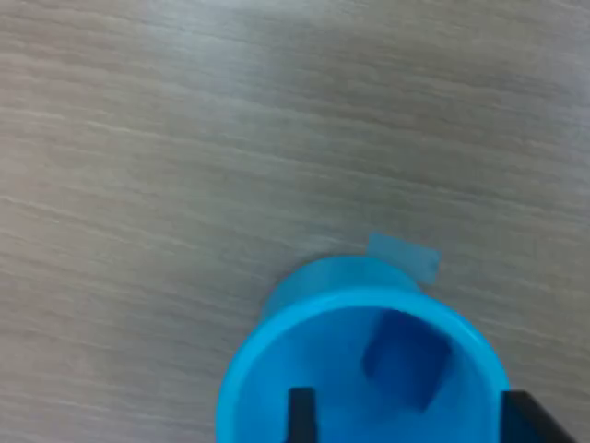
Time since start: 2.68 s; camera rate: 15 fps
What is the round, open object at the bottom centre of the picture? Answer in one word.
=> Cup
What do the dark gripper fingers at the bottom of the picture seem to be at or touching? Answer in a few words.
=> The rim of the container
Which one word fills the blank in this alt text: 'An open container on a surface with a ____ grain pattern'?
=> Wood
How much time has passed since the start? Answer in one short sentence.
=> 2.68 s have passed since the start.
So how far away from us is the blue bin at (318, 280) in this picture? [centimetres]
=> 21.3 cm.
What's the distance to point (582, 389) from the camera position? [centimetres]
=> Maybe 26.7 cm.
